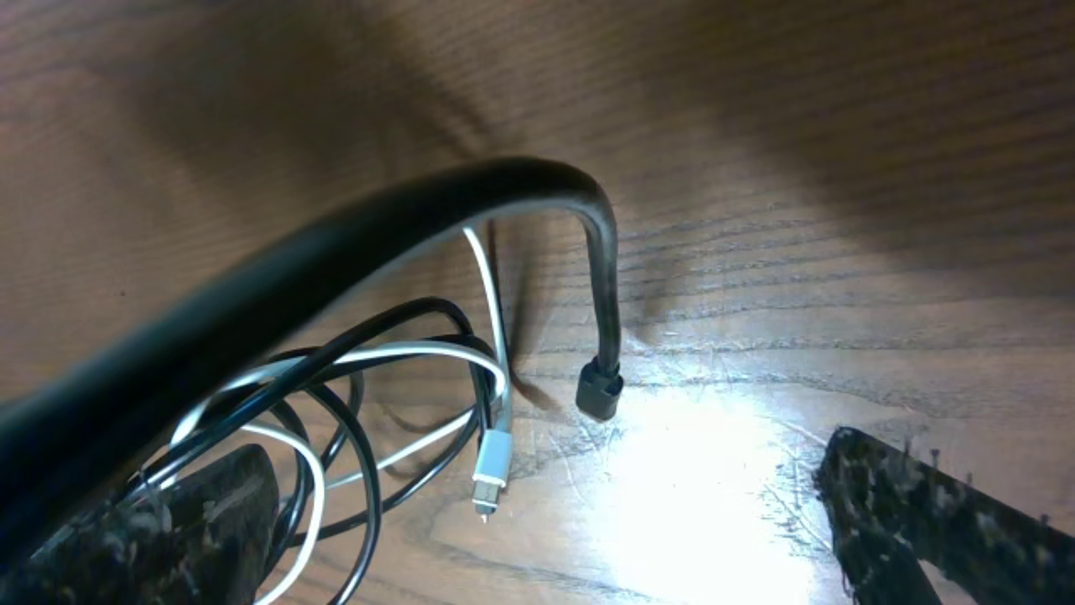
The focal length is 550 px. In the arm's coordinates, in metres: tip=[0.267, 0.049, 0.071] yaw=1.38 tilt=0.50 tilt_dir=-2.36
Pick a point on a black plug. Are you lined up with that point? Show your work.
Black plug: at (598, 385)
Spot straight below the gripper: (644, 375)
Gap right in the image ≈ -0.014 m
Gap up in the image ≈ -0.004 m
Image right, in the arm's axes = (cos(yaw), sin(yaw)) = (cos(1.38), sin(1.38)) = (0.190, 0.982)
Image up, in the arm's axes = (-sin(yaw), cos(yaw)) = (-0.982, 0.190)
Move = gap right * image right + gap up * image up = -0.014 * (0.190, 0.982) + (-0.004) * (-0.982, 0.190) = (0.001, -0.015) m
Goal = tip + move = (0.267, 0.049) + (0.001, -0.015) = (0.268, 0.034) m
Distance to move = sqrt(0.001^2 + (-0.015)^2) = 0.015 m
Lined up (within 0.02 m)? 0.015 < 0.02, so yes
